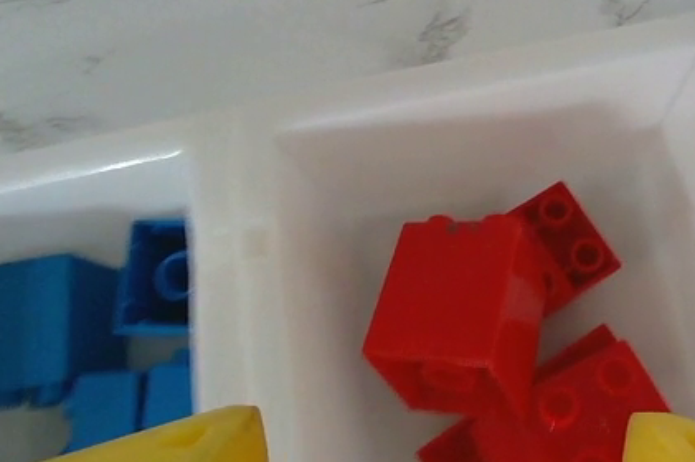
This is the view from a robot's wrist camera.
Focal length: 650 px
<question>Suppose the picture is reflected across a vertical line. Would the blue lego at pixel <154, 279> then sit to the left or right of the red lego at pixel <451, 340>?</question>
<answer>right</answer>
<question>Shove the red lego at pixel <451, 340> away from the blue lego at pixel <154, 279>: does it go right or left in this picture?</question>
<answer>right</answer>
